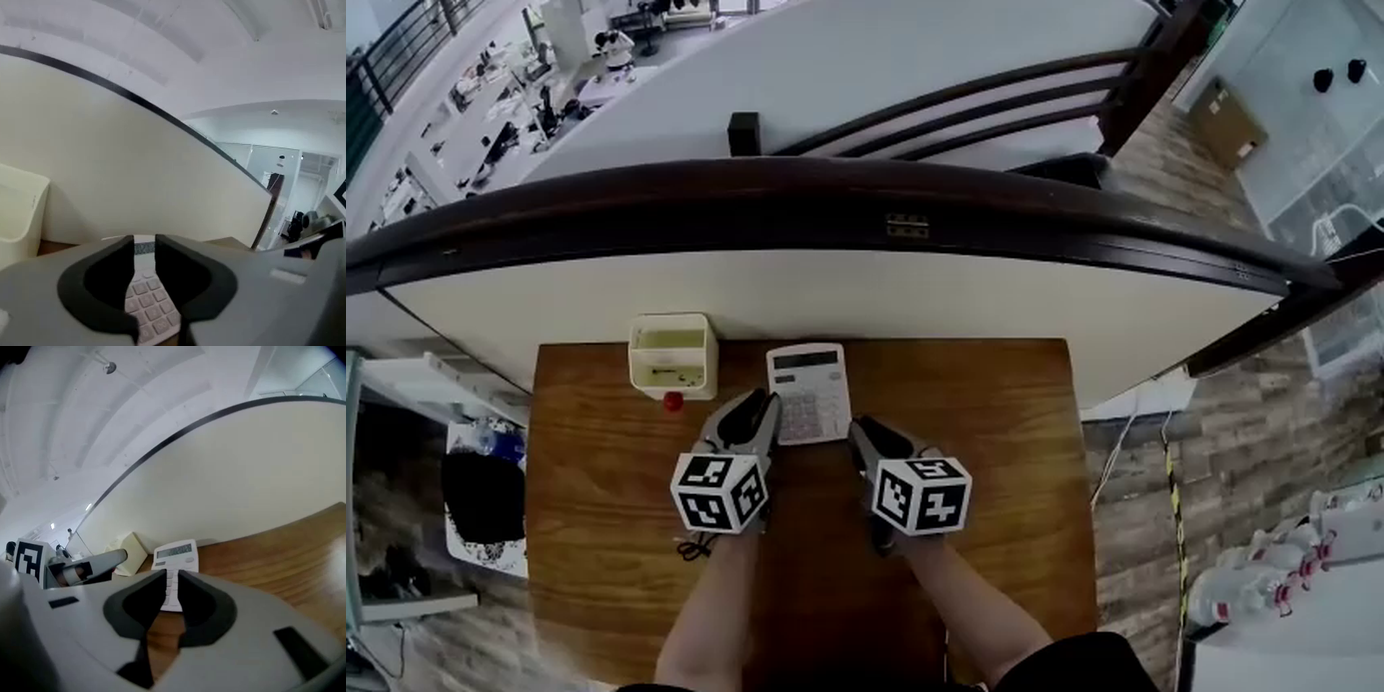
range to the point at (x=119, y=159):
19 centimetres
the point at (x=176, y=153) distance from lens:
25 centimetres
the point at (x=75, y=119) observed depth:
14 centimetres
the point at (x=132, y=104) range from camera:
18 centimetres
range to the point at (x=167, y=194):
26 centimetres
more distant: the point at (x=50, y=245) or the point at (x=229, y=81):
the point at (x=229, y=81)
Euclidean distance the point at (x=75, y=119) to the point at (x=229, y=81):
280 centimetres
